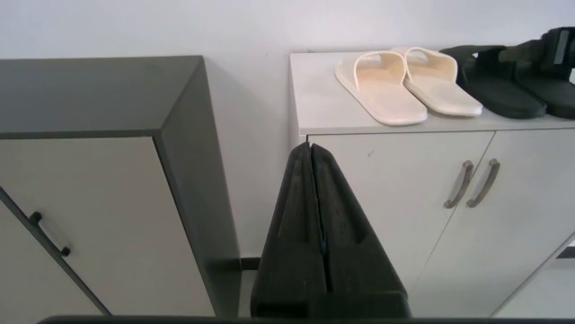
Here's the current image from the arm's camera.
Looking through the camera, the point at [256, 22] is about 62.1cm away.
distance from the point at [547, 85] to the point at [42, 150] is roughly 79.4cm
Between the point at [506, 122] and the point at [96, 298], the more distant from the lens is the point at [96, 298].
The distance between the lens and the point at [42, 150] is 42.0cm.
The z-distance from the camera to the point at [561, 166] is 49.2cm.
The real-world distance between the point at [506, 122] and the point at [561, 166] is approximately 16.2cm.
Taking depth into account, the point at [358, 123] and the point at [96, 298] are 74.7cm apart.
